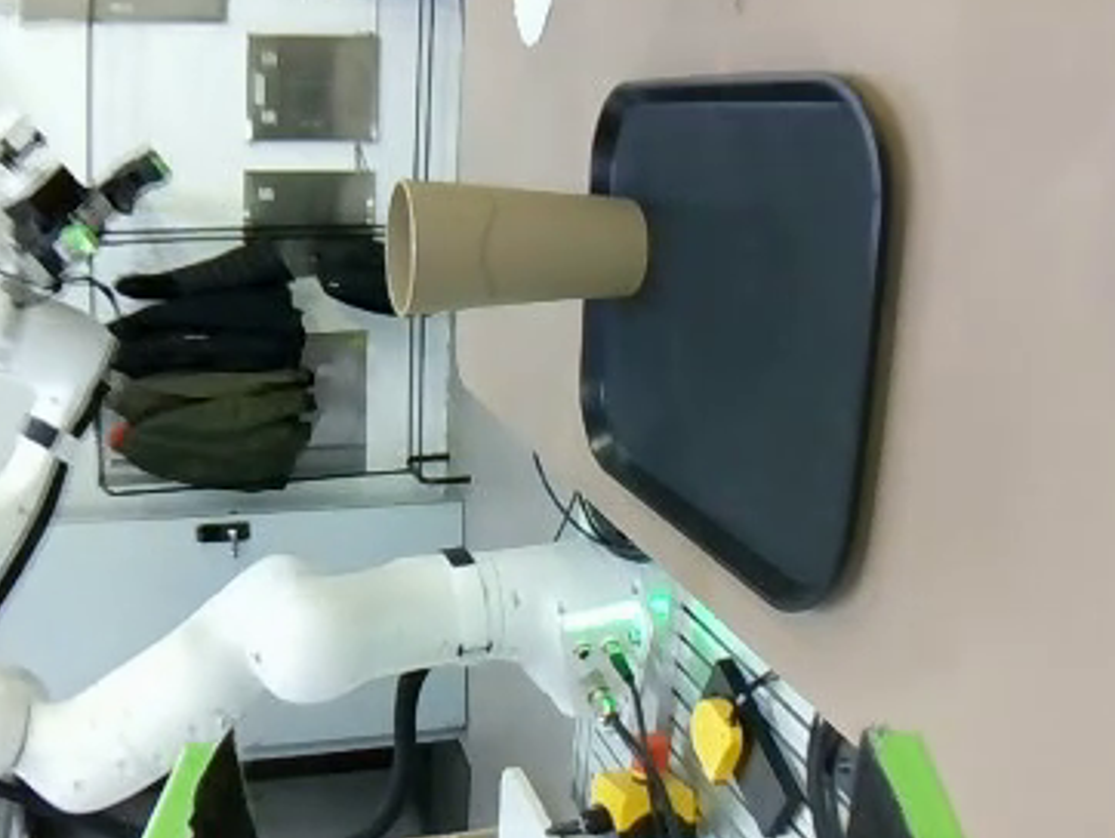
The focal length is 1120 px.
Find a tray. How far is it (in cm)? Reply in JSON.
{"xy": [746, 331], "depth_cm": 59.4}
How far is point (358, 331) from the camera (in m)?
4.459
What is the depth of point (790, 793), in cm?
84.4
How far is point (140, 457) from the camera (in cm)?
406.5
